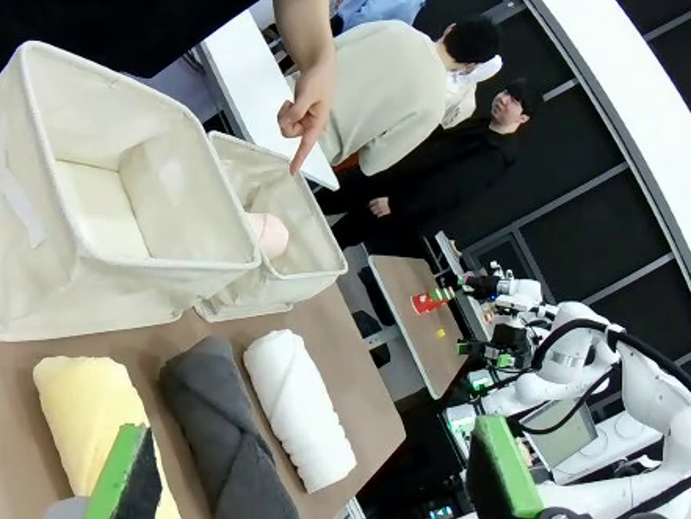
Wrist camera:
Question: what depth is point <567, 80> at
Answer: 414.2 centimetres

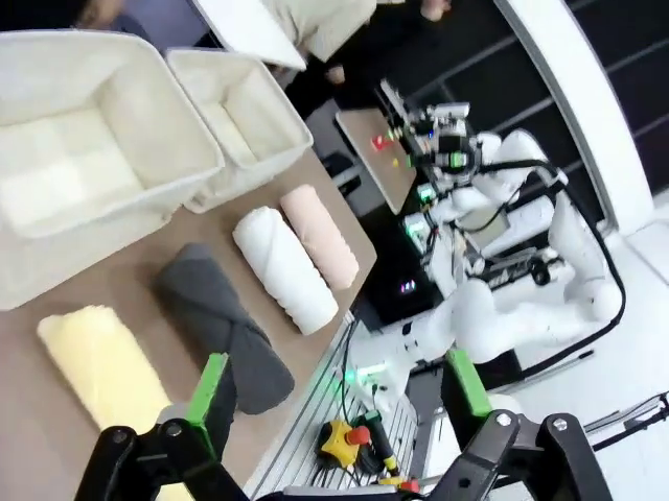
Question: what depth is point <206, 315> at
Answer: 39.5 centimetres

